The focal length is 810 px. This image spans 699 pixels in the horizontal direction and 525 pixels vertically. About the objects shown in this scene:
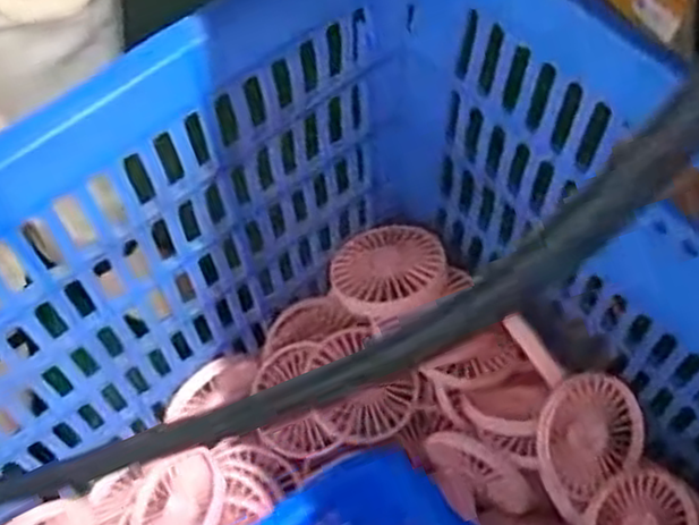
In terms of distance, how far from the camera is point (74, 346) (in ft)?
1.609

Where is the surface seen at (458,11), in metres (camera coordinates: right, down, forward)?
(0.063, -0.143, 0.467)

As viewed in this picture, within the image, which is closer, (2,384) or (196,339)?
(2,384)

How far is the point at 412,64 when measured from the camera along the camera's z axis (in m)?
0.514

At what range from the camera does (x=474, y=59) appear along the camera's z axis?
47.8 centimetres

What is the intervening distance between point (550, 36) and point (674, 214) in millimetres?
115

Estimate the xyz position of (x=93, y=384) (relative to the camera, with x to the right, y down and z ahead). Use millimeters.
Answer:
(-166, 80, 535)

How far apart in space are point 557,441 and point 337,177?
0.241 m

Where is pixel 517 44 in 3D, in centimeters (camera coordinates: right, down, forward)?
(9.2, -11.9, 44.4)

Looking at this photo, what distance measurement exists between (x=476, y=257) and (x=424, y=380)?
0.105 meters

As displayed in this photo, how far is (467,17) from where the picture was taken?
0.466 metres

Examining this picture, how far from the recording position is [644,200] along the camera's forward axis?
430mm

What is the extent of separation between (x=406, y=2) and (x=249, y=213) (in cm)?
16.2

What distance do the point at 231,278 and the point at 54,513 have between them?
0.209 m

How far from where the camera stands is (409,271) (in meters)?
0.608

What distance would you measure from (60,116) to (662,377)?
390 mm

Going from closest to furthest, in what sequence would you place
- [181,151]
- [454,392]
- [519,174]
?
[181,151], [519,174], [454,392]

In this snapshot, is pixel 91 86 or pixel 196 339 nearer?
pixel 91 86

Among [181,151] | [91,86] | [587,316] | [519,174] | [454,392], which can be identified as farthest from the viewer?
[454,392]

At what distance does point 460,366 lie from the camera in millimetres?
605

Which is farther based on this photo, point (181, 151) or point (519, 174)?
point (519, 174)

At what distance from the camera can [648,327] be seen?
0.502 m

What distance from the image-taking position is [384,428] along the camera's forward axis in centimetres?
60.6
